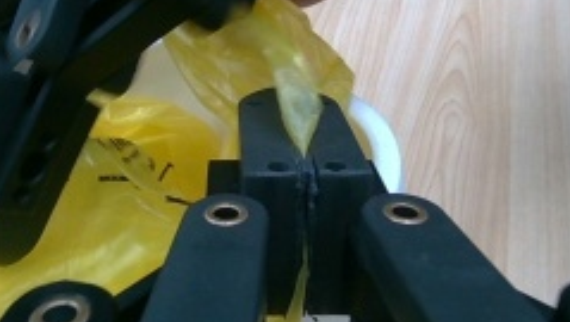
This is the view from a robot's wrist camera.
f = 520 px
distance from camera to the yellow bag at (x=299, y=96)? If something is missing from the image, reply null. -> The camera's distance to the yellow bag at (x=299, y=96) comes out to 101 millimetres.
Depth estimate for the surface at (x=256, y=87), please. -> The camera's distance to the surface at (x=256, y=87) comes out to 118 millimetres.
